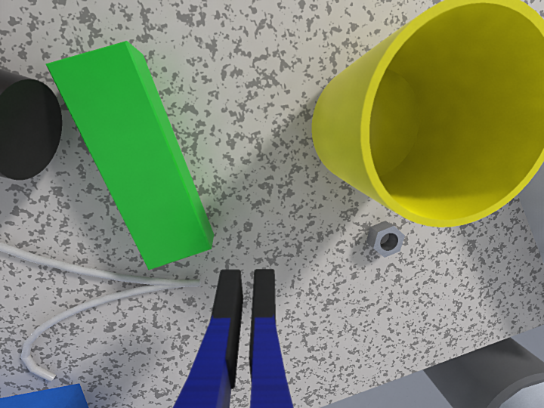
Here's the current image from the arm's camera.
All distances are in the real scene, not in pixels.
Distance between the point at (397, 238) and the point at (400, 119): 2.9 inches
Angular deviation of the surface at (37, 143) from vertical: 0°
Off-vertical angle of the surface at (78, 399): 0°
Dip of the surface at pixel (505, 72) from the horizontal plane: 87°
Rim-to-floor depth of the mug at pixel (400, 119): 2.7 inches
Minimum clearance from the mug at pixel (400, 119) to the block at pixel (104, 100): 2.8 inches
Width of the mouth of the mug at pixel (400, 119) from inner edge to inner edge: 2.8 inches
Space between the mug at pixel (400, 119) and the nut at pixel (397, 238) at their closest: 1.1 inches
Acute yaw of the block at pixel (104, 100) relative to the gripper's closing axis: 74°
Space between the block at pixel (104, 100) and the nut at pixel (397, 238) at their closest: 4.0 inches
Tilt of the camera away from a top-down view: 17°
